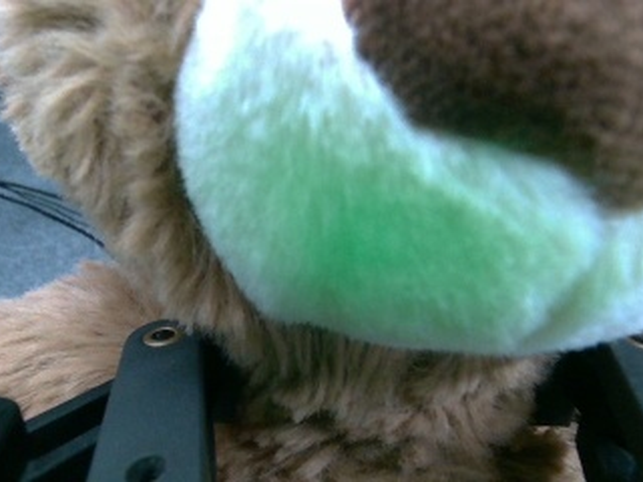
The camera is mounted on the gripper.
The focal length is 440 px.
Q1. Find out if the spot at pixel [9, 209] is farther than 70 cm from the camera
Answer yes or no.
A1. Yes

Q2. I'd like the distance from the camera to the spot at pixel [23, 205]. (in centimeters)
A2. 140 cm

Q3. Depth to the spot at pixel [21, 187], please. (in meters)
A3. 1.45 m

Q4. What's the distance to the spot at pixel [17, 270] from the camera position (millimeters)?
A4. 1215 mm

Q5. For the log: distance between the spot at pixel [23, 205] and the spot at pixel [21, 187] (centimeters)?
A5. 9 cm

